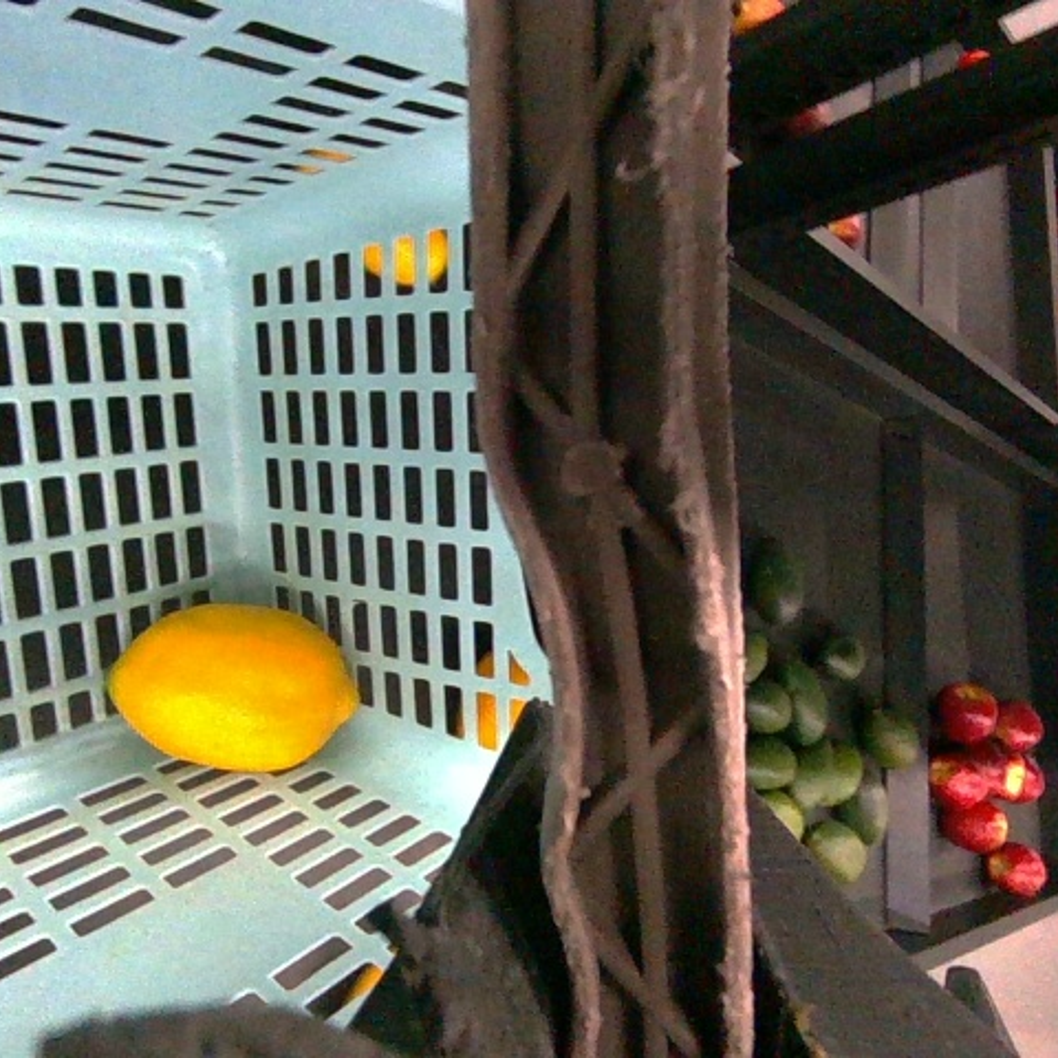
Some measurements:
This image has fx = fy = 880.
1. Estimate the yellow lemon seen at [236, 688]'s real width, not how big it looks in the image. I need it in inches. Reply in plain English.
The estimated width of the yellow lemon seen at [236, 688] is 2.3 inches.
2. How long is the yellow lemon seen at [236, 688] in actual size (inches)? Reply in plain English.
The longest side of the yellow lemon seen at [236, 688] is approximately 3.5 inches.
